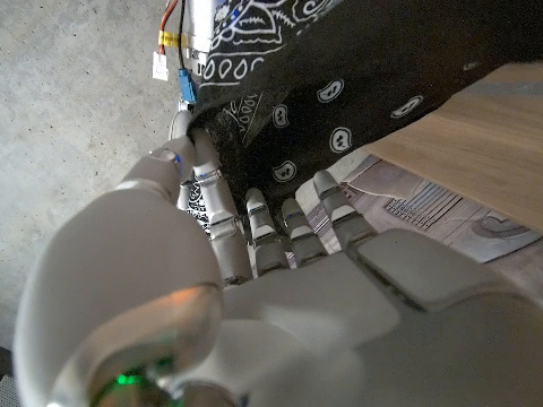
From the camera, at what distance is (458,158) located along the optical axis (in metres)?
0.52

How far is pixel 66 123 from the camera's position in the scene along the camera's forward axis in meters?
0.67

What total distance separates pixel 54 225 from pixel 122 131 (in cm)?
38.7

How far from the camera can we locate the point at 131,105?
701 millimetres

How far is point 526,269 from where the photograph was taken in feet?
1.53

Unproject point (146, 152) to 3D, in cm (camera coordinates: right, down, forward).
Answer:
(-40.1, -15.1, 75.9)

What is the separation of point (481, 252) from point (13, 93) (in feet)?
3.78

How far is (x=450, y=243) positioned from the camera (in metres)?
0.57

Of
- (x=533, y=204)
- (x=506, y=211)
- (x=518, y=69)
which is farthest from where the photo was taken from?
(x=506, y=211)

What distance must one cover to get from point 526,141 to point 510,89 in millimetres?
75

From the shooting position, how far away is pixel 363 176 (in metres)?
0.83

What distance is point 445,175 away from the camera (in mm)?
594

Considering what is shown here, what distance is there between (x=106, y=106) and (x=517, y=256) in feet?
3.21

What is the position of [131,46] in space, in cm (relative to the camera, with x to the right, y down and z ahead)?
(-38.3, -39.2, 65.0)

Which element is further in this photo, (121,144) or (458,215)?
(121,144)

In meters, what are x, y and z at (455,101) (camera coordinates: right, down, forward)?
(0.283, -0.147, 0.441)

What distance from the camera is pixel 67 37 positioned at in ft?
1.98

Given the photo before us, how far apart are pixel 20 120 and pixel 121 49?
34.6 cm

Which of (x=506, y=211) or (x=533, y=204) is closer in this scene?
(x=533, y=204)

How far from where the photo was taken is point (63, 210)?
74.9 cm

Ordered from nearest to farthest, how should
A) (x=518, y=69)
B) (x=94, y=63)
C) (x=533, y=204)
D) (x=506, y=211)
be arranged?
(x=518, y=69) → (x=533, y=204) → (x=506, y=211) → (x=94, y=63)

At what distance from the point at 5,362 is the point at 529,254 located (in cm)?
157.5

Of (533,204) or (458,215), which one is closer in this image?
(533,204)
